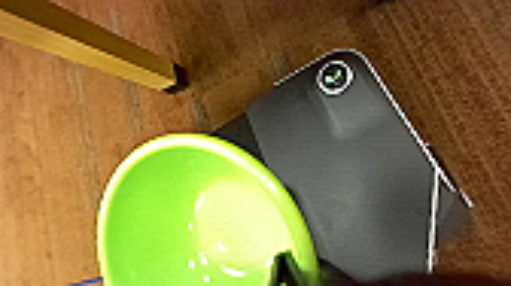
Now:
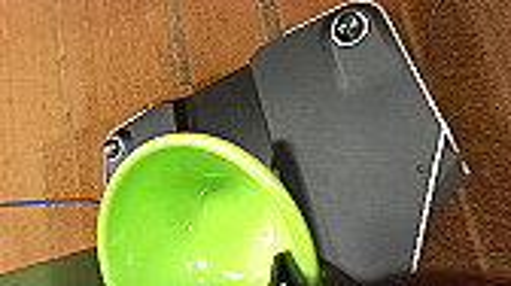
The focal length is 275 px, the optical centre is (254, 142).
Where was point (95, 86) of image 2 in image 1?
hidden
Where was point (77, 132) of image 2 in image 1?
hidden
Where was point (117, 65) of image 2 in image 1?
hidden
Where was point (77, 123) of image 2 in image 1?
hidden
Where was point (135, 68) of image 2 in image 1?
hidden
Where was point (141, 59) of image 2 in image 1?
hidden
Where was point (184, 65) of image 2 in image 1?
hidden
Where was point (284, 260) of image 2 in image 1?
on the gripper
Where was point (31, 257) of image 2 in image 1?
out of view
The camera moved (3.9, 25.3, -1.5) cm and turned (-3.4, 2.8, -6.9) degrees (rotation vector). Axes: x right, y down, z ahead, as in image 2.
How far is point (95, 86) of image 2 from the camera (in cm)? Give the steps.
In image 1: hidden, so can't triangulate
Depth by eye ≈ 109.8 cm
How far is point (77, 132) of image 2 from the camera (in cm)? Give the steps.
In image 1: hidden, so can't triangulate
Depth by eye ≈ 112.5 cm
